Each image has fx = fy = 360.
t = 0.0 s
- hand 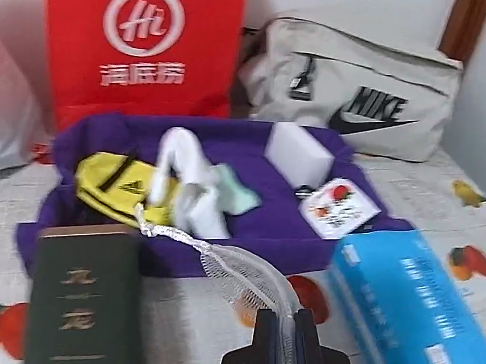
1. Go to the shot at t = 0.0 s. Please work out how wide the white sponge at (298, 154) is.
5.9 centimeters
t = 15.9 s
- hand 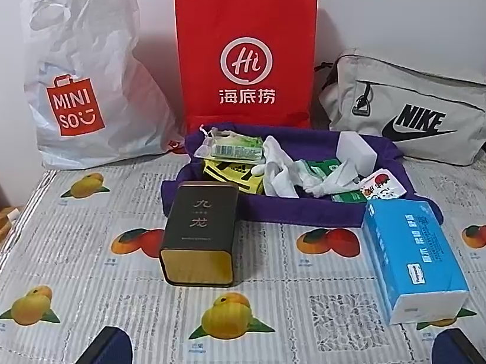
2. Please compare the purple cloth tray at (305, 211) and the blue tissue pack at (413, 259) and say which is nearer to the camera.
the blue tissue pack
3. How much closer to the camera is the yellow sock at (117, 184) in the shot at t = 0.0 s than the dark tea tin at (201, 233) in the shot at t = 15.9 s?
5.4 centimeters
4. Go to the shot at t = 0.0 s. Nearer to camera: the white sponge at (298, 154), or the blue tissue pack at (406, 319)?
the blue tissue pack
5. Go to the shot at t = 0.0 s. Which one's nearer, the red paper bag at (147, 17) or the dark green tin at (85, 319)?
the dark green tin
